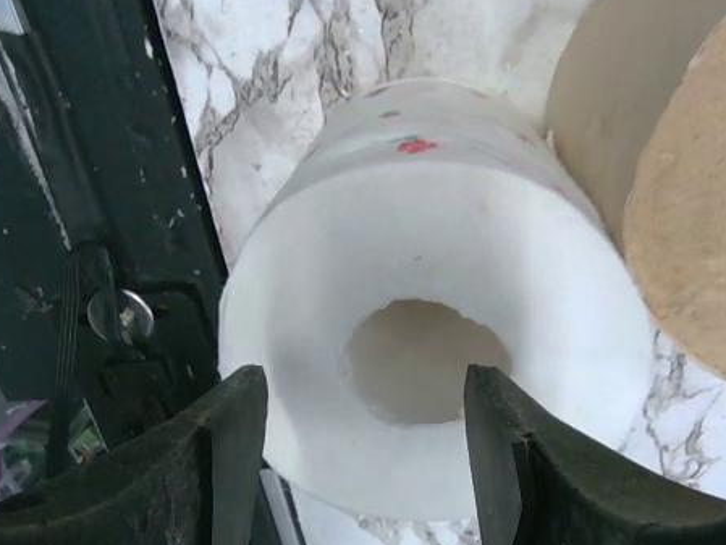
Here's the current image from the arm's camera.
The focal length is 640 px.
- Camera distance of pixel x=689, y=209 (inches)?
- Approximately 5.6 inches.
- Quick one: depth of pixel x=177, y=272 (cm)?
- Approximately 28.6 centimeters.
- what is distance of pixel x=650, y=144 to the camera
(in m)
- Approximately 0.137 meters.
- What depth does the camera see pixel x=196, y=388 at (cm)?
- Approximately 30.6 centimeters.
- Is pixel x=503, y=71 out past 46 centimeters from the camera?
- No.
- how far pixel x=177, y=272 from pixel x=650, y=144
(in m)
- Approximately 0.210 meters.
